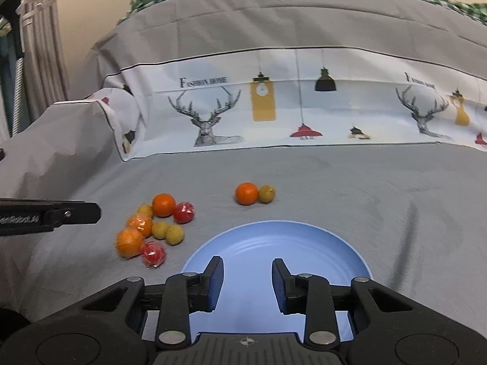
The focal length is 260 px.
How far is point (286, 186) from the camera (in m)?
0.432
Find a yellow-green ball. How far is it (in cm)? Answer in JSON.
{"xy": [175, 233], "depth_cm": 32.9}
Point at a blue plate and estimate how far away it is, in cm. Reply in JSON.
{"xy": [247, 308], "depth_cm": 24.4}
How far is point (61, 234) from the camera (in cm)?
35.7
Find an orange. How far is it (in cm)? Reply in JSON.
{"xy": [164, 203], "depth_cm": 37.8}
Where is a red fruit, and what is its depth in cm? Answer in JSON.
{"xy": [185, 213], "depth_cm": 36.4}
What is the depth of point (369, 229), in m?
0.324
